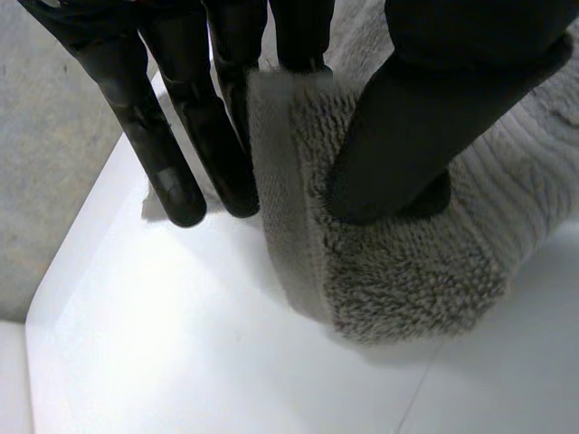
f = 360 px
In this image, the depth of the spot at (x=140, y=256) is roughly 14 in.
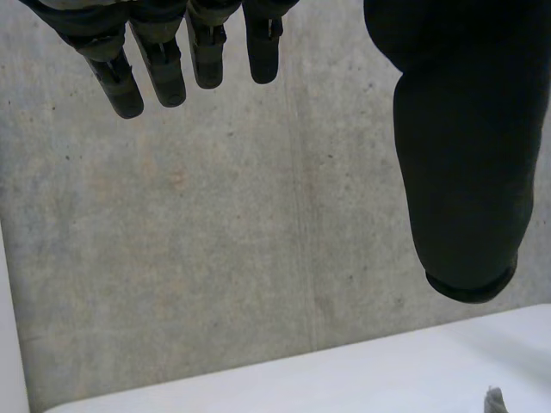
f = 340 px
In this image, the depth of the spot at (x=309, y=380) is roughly 25 in.
